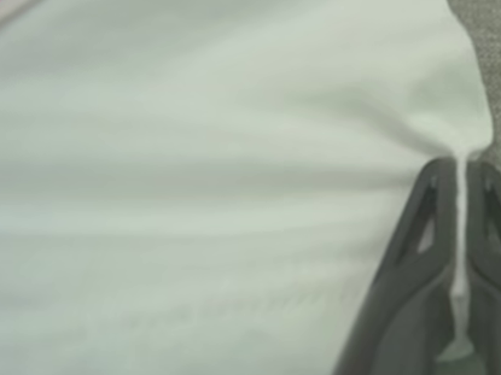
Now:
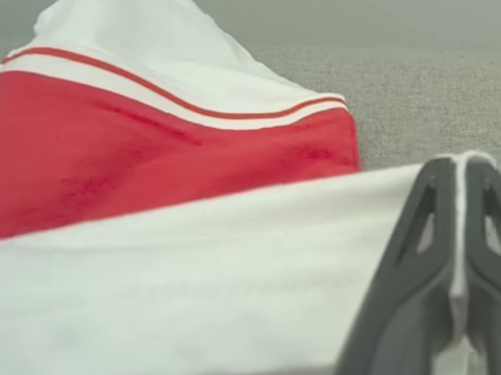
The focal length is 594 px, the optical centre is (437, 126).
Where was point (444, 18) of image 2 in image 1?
out of view
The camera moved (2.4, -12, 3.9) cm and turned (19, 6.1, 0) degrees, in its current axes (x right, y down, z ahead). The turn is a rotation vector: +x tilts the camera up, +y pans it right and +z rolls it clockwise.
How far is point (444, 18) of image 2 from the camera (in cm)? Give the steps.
In image 1: out of view, so can't triangulate
Estimated depth ≈ 62.7 cm
